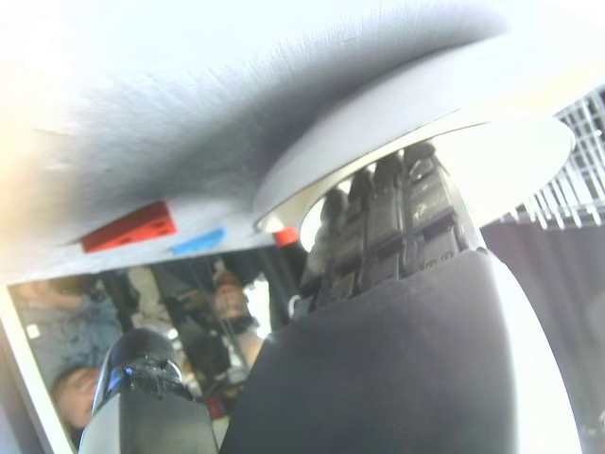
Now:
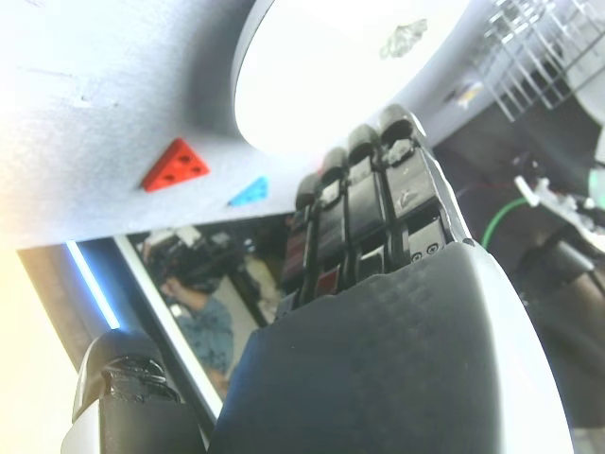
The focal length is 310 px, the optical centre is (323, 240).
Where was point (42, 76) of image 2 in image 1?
[13, 130]
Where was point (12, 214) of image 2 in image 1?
out of view
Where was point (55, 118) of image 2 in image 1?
[0, 178]
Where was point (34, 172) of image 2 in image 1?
out of view
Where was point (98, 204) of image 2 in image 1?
[2, 260]
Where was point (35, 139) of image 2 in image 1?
out of view
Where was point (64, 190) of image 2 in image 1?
out of view
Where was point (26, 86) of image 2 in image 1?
out of view
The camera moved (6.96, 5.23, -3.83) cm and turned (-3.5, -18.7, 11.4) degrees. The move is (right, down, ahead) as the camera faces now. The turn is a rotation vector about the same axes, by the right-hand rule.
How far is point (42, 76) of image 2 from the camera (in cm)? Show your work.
Match in image 1: (13, 130)
Lens distortion: too large to triangulate
Depth by eye: about 13.0 cm
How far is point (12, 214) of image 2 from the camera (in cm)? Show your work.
Match in image 1: out of view, so can't triangulate
Depth by eye: about 18.9 cm
